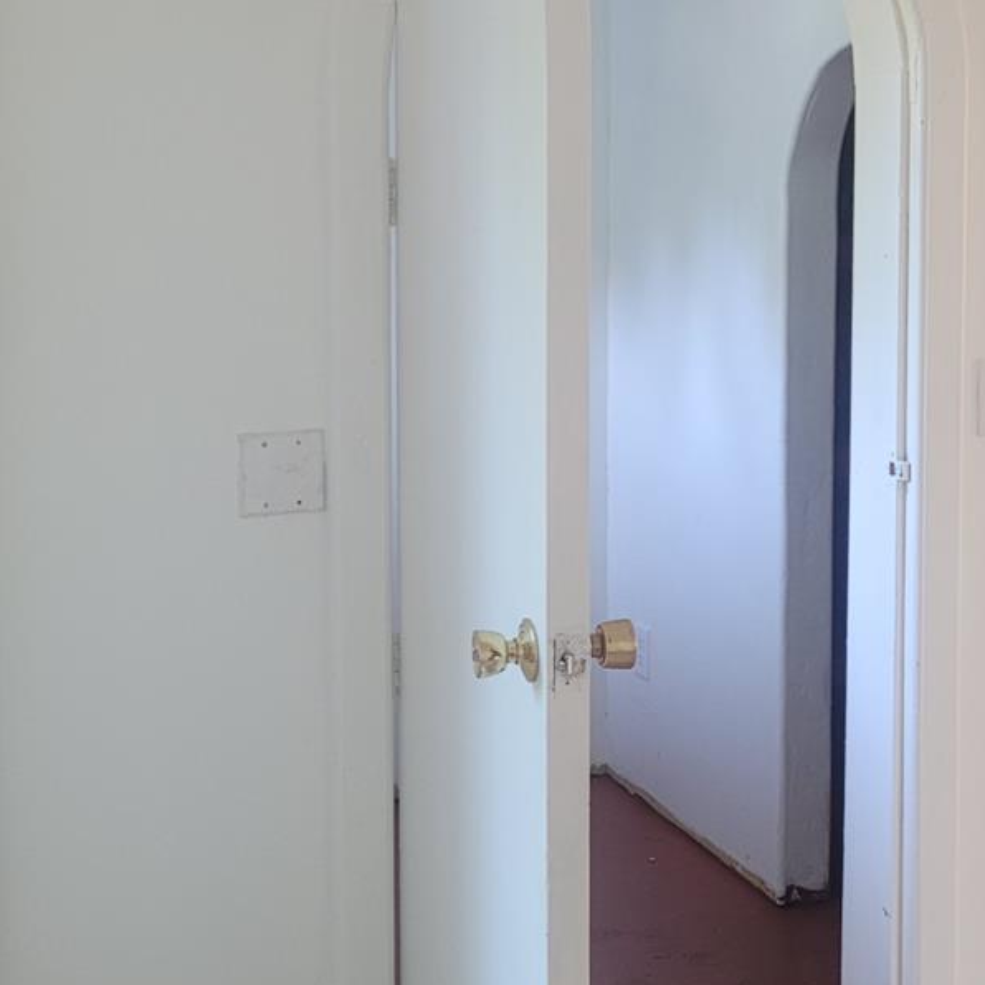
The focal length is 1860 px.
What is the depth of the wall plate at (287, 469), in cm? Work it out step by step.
Edges: (237, 473), (326, 473)
Real size ≈ 12.1 cm
Apparent size = 326 - 237 = 89 px
Distance = focal length × real size / apparent size = 1860 × 12.1 / 89 = 252.9 cm
